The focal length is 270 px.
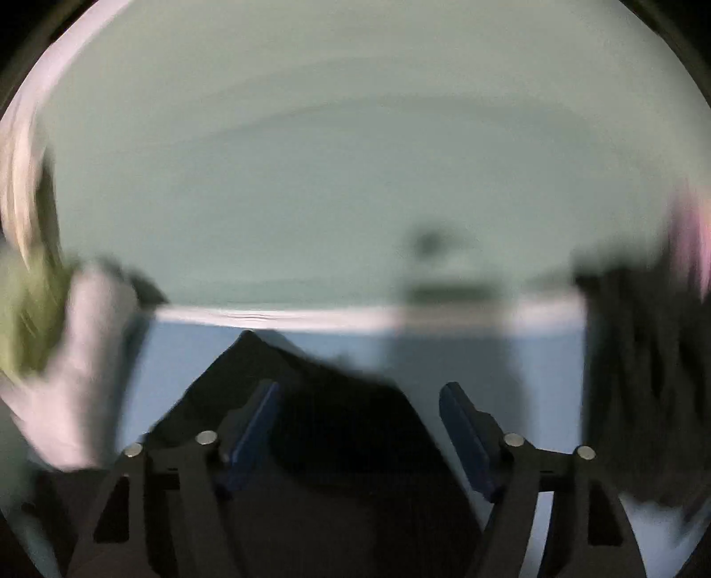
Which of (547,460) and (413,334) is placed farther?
(413,334)

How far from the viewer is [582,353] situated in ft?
0.425

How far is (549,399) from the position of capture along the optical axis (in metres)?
0.120

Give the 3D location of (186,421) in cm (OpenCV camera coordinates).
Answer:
(-10.3, 7.0, 13.2)

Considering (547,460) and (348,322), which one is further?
(348,322)

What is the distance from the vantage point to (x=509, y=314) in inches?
6.32

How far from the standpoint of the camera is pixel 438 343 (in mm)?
161

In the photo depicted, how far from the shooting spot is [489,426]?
7.7 cm

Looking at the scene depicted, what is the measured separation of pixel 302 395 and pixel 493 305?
13.5cm

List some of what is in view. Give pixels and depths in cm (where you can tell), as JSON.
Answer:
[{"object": "blue cushion", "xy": [488, 355], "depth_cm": 14.9}, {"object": "backrest", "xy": [355, 178]}]

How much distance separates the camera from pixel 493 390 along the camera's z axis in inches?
5.32

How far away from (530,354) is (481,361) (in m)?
0.033

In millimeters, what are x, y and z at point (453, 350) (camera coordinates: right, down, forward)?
(59, 26, 156)

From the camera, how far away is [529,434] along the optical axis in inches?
4.44

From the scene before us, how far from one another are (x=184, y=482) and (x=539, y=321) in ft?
0.655

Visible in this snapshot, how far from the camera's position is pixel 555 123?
91 millimetres

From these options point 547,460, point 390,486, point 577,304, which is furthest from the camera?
point 577,304

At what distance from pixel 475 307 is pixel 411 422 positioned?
0.088 m
